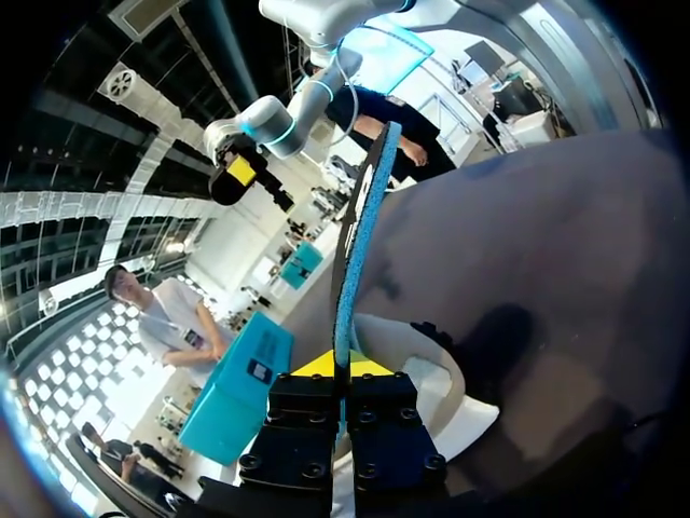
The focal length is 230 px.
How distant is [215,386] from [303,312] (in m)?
0.483

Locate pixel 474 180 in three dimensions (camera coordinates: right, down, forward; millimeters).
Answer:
(252, -160, 365)

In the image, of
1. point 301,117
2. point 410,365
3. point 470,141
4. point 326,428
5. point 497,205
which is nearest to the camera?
point 326,428

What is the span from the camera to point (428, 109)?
8.148 feet

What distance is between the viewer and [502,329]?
152mm

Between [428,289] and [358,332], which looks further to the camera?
[428,289]

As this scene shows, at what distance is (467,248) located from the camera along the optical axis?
27.0 cm

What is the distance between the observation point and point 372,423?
62 mm

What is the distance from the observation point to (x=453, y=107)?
231.0 centimetres

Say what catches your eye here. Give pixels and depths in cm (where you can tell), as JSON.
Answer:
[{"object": "sneaker", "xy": [437, 378], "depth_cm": 10.7}, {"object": "insole", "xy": [356, 239]}]

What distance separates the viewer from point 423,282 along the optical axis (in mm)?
312

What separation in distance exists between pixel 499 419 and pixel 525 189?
0.907ft

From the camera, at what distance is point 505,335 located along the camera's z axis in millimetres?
147

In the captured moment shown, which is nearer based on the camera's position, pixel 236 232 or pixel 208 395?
pixel 208 395

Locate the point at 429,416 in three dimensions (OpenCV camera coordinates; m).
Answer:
(0.049, 0.087, 0.103)

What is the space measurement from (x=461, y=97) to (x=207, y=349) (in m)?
3.468

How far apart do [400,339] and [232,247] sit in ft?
24.626

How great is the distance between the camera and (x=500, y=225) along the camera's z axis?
236 millimetres
